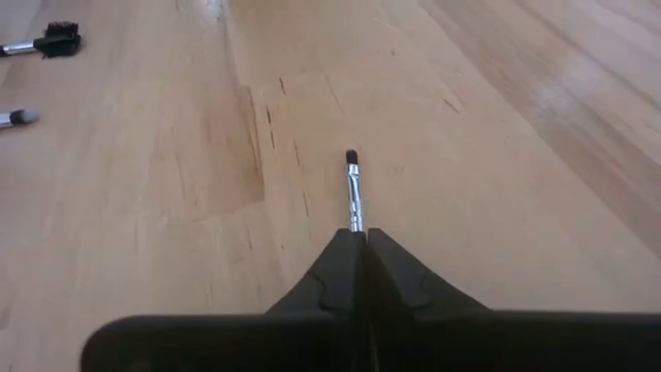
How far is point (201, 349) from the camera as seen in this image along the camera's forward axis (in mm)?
35

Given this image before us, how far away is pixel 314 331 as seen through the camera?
3.4cm

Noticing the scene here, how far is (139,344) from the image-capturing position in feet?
0.112
